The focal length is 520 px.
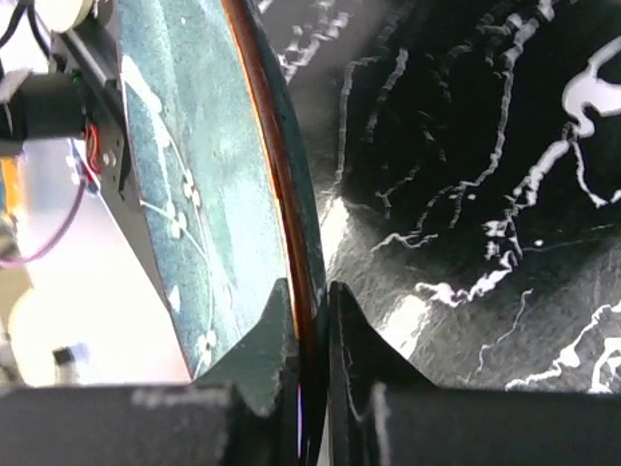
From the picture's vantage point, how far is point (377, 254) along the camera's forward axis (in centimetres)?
25.6

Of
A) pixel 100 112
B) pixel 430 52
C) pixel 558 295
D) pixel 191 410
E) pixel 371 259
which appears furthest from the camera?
pixel 100 112

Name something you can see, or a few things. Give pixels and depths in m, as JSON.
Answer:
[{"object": "teal plate", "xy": [196, 164], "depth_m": 0.207}]

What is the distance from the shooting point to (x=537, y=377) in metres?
0.201

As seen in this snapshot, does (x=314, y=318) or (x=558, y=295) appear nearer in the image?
(x=314, y=318)

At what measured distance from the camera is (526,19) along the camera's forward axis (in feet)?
0.573

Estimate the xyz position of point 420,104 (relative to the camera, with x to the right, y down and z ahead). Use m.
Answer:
(0.046, -0.054, 0.217)

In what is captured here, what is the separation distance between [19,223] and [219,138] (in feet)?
3.020

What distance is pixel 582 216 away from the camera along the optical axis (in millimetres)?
174

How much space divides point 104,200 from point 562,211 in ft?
1.553

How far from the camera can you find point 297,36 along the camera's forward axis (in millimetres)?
267

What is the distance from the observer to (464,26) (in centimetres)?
19.4

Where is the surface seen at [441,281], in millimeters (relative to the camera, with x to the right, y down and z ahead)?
(57, 21, 228)

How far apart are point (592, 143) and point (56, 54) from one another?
0.565 m

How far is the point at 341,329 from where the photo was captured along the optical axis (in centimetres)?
10.5

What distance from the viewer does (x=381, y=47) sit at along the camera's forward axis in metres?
0.226

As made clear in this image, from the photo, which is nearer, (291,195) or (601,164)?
(291,195)

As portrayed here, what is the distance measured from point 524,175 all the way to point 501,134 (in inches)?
0.69
